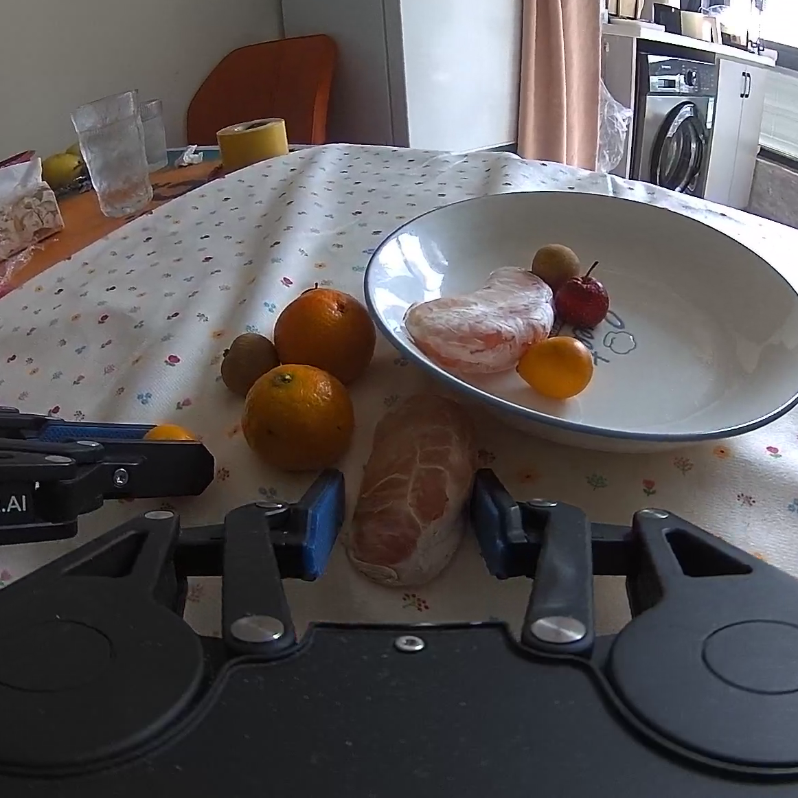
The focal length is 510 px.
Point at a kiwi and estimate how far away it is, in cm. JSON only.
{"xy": [248, 362], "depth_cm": 20.5}
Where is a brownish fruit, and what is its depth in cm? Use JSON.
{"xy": [556, 263], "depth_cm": 24.7}
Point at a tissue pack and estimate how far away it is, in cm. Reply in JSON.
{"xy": [17, 218], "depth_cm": 40.3}
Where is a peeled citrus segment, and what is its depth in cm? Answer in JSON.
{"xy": [415, 496], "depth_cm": 14.0}
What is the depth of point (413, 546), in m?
0.133
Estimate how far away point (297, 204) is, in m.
0.377
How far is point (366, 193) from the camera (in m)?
0.420
